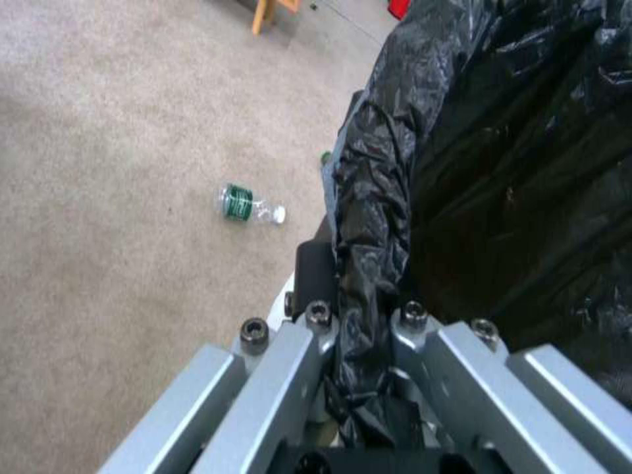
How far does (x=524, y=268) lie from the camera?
7.70 inches

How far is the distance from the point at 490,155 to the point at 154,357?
21.56 inches

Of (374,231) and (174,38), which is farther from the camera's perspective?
(174,38)

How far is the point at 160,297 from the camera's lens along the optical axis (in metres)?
0.596

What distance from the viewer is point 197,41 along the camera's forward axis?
3.705 feet

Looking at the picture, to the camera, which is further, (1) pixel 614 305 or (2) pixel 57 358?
(2) pixel 57 358

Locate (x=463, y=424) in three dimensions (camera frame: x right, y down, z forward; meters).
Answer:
(0.036, 0.035, 0.078)

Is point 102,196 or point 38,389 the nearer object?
point 38,389

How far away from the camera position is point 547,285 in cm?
19.1

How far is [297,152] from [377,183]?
943 millimetres

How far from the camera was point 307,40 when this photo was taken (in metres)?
1.569

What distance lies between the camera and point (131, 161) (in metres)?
0.732

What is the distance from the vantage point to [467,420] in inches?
3.03

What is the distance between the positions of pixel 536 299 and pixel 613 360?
0.137ft

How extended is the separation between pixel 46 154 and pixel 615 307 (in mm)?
875

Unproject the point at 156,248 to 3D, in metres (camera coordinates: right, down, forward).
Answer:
(-0.323, 0.017, 0.645)

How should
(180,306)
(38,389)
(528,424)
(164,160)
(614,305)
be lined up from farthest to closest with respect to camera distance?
(164,160), (180,306), (38,389), (614,305), (528,424)

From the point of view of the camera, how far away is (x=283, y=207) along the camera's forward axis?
811 millimetres

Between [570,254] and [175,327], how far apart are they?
1.887ft

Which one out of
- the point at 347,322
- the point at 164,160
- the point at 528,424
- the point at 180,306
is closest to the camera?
the point at 528,424

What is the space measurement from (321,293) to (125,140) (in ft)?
2.664

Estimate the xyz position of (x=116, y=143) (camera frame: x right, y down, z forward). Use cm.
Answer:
(-46.4, -16.3, 74.0)

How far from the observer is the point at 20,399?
0.439 meters
